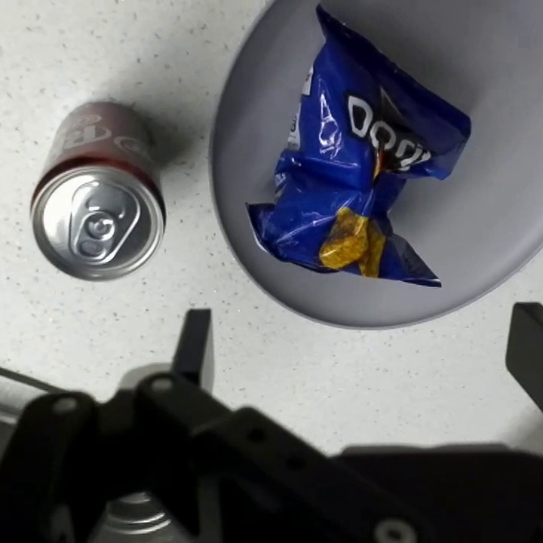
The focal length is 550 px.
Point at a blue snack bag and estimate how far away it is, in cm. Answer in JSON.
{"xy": [378, 134], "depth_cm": 27.3}
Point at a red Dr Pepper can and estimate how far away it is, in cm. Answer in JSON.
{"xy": [96, 200], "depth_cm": 22.7}
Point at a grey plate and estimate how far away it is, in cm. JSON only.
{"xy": [512, 57], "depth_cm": 34.1}
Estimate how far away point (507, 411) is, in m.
0.514
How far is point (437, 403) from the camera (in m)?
0.489
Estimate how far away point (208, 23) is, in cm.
29.9
